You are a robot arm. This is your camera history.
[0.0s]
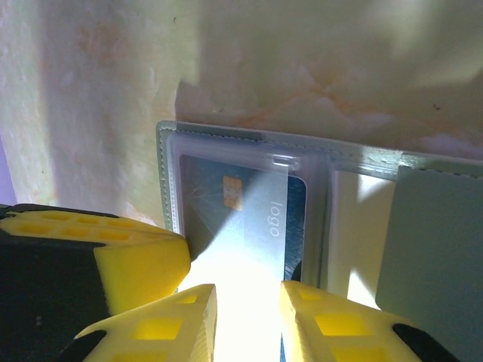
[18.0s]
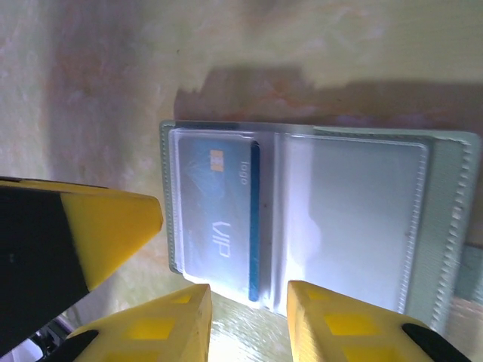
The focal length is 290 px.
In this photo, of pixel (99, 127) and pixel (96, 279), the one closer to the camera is pixel (96, 279).
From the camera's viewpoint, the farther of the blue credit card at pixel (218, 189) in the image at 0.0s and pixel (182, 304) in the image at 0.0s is the blue credit card at pixel (218, 189) in the image at 0.0s.
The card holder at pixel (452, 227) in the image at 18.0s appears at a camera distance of 104 mm.
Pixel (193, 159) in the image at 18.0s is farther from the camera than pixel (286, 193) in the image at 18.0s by 28 mm.
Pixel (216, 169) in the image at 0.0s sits 102 mm from the camera.
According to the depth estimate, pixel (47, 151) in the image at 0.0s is 280 mm from the camera.
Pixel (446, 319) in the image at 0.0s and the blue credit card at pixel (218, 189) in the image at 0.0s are 73 mm apart.
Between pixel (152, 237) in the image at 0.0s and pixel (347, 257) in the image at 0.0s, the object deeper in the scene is pixel (152, 237) in the image at 0.0s.
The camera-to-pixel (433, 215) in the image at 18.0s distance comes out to 105 mm.
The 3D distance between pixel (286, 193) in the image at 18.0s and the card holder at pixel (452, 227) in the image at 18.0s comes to 65 mm.
